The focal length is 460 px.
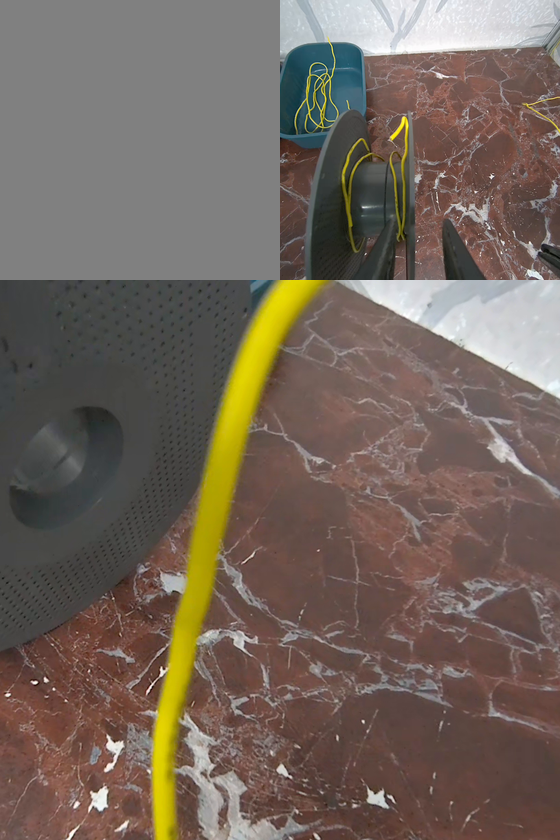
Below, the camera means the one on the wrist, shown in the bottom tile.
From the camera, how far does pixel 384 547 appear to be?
0.343 m

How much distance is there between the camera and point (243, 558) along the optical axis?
305mm

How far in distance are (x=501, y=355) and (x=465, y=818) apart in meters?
0.427

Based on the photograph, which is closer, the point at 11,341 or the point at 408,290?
the point at 11,341

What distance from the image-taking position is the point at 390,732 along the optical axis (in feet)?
0.889

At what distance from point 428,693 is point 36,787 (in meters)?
0.222

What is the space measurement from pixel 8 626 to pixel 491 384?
0.450 metres

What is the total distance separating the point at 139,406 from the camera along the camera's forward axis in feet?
0.580

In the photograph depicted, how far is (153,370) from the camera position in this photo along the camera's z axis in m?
0.172

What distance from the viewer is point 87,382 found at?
5.94 inches

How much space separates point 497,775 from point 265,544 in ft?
0.586

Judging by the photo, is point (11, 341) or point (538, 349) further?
point (538, 349)

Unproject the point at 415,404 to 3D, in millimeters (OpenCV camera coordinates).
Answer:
(106, -120, 440)

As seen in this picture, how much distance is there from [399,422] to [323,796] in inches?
11.40

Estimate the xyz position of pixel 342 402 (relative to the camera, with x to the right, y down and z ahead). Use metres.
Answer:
(0.045, -0.119, 0.416)

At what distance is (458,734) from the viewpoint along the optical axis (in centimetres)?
28.3

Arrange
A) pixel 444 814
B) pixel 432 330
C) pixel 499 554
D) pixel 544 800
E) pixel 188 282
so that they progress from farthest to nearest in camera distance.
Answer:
pixel 432 330
pixel 499 554
pixel 544 800
pixel 444 814
pixel 188 282

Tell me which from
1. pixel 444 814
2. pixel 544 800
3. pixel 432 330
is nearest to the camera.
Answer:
pixel 444 814

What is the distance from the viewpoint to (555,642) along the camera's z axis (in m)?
0.339

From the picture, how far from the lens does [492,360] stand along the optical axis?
538 millimetres

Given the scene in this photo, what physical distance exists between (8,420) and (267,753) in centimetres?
19.1

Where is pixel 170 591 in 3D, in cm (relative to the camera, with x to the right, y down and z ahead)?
(-6.9, 1.8, 27.7)

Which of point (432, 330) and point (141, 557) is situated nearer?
point (141, 557)
